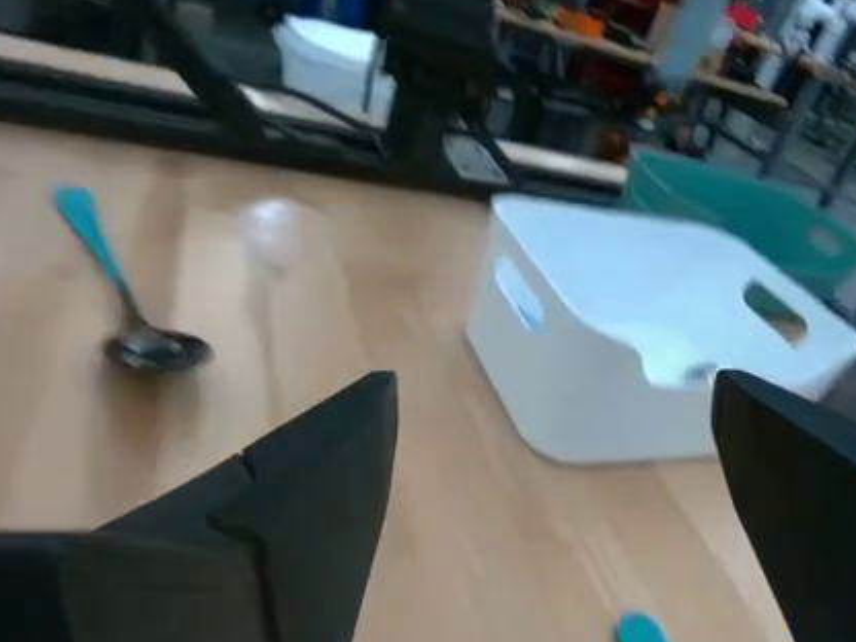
Which side of centre, left or right, is the only one the shiny spoon near (x=149, y=348) is absent from?
right
After turning this image 90 degrees to the left, is the blue handle near (x=77, y=204) in the top or bottom half?
bottom
If the gripper moves left in the camera's view, relative to the blue handle near (x=77, y=204) is it heading away from it or toward it?
toward it
From the camera's view, does the shiny spoon near (x=149, y=348) add to the count of things on the gripper's left side?
yes
